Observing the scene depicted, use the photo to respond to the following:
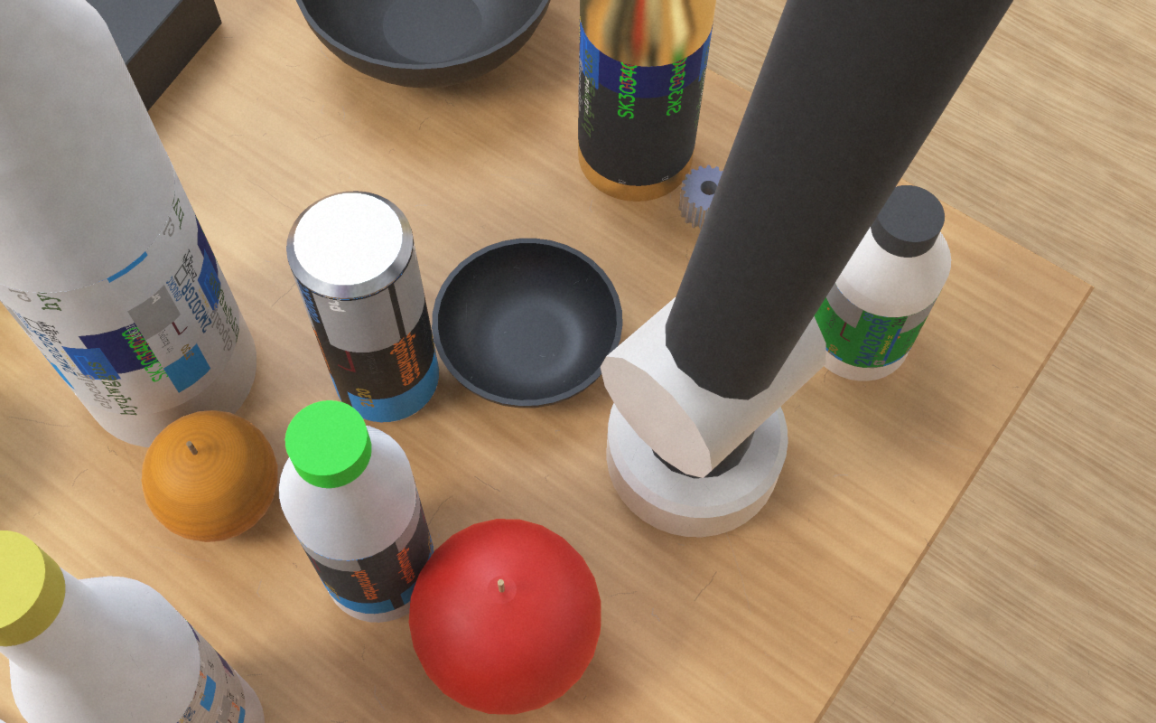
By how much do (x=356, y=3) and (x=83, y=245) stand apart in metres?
0.327

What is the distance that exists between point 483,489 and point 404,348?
0.293 ft

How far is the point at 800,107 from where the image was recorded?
0.336 m

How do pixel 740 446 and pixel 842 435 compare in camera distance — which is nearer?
pixel 740 446

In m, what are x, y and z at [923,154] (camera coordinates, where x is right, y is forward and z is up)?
(0.445, 1.656, 0.266)

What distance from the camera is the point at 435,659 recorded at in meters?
0.534

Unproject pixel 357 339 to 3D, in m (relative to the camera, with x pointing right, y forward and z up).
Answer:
(-0.096, 0.561, 0.010)

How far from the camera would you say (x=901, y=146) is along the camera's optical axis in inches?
13.38

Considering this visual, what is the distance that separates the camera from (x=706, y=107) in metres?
0.735

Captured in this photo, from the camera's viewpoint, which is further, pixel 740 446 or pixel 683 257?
pixel 683 257

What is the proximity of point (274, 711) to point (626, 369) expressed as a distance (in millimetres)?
228

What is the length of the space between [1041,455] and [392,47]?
39.57 inches

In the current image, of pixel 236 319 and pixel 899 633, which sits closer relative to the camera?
pixel 236 319

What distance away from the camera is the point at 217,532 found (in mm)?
585

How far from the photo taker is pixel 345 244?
21.07 inches

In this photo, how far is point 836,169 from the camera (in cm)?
34.9

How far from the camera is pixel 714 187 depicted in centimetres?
69.2
